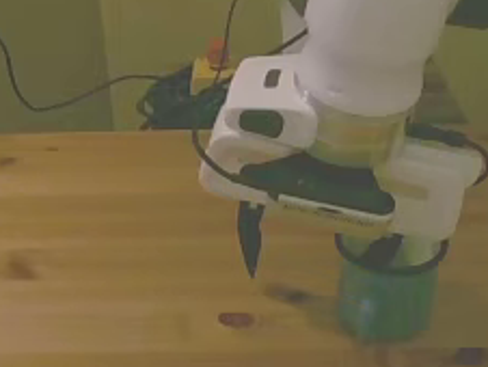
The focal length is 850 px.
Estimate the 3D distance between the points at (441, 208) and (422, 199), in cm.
1.6
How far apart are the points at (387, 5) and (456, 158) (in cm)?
15.8
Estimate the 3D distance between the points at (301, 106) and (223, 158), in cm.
8.8
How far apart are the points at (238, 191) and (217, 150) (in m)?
0.046
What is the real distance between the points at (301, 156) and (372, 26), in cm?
14.0
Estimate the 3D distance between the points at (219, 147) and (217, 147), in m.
0.002
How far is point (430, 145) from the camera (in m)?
0.602
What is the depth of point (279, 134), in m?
0.586
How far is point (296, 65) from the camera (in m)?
0.572
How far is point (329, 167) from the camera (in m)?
0.600
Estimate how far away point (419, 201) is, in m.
0.620
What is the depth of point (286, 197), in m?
0.647
